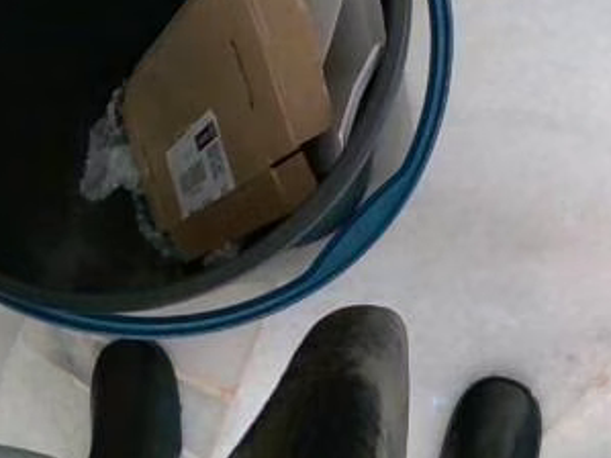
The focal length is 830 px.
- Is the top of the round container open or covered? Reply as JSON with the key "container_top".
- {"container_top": "open"}
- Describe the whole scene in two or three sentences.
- A round, dark container with a blue rim stands on a pale, marble-like floor, with a brown cardboard box and some crumpled clear plastic inside it. Along the bottom edge of the photo, dark rounded tips, probably the gripper's fingers, point up toward the container.
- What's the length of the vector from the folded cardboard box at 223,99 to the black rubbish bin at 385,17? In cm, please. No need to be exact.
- Best guess: 11 cm.
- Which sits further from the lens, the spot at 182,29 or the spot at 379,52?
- It would be the spot at 182,29.
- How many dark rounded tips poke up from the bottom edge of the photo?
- Three tips
